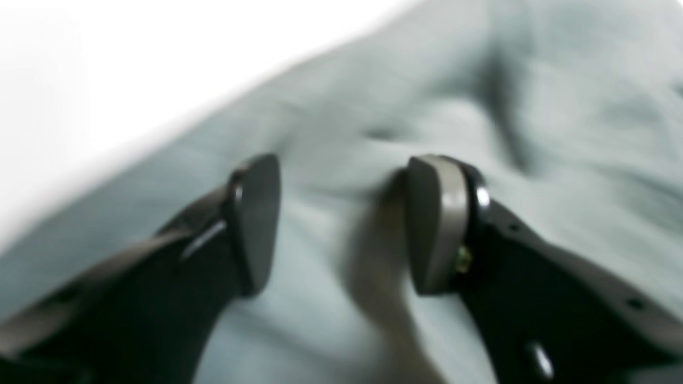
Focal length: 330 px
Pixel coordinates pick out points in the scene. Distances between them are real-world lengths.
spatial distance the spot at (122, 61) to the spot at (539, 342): 15.8 cm.
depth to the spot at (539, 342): 6.6 cm.
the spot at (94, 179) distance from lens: 11.7 cm.
